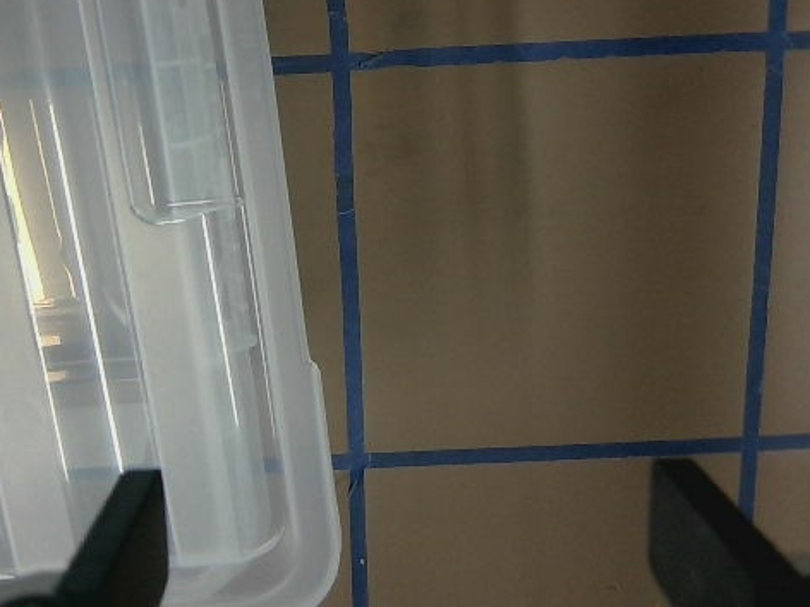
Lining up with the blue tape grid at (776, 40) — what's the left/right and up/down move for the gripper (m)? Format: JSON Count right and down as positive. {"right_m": 0.221, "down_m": -0.111}
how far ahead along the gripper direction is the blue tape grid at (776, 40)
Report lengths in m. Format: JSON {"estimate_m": 0.285}
